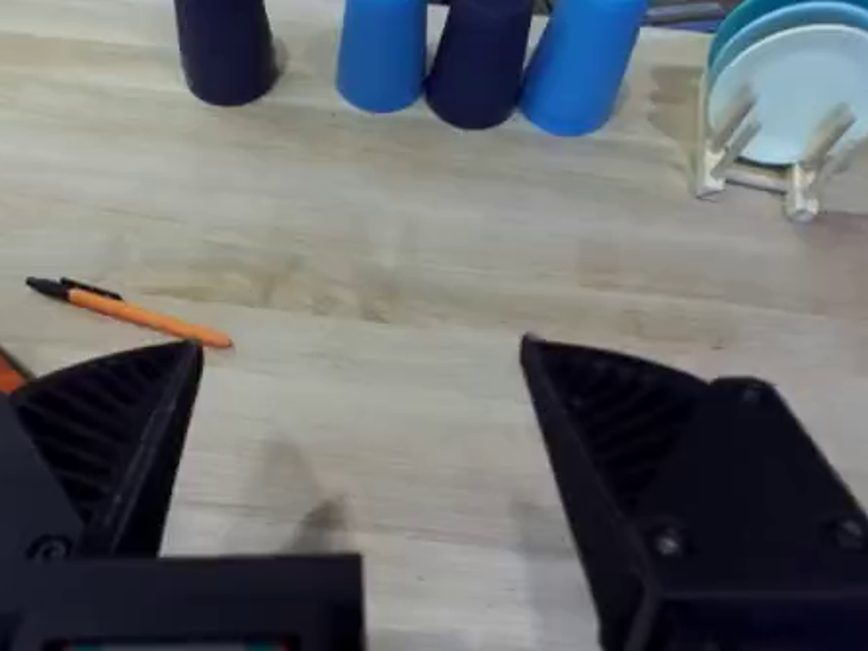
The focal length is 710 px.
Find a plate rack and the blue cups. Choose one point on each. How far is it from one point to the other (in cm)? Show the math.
Plate rack: at (804, 188), depth ≈ 52.3 cm
Blue cups: at (480, 38), depth ≈ 49.6 cm
Gap across the image ≈ 26.2 cm
Depth gap = 52.3 - 49.6 = 2.7 cm
Distance = √(gap across the image² + depth gap²) = √(26.2² + 2.7²) = 26.3 cm
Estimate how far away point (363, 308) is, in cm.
48.8
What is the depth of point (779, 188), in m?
0.538
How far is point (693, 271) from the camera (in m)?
0.509
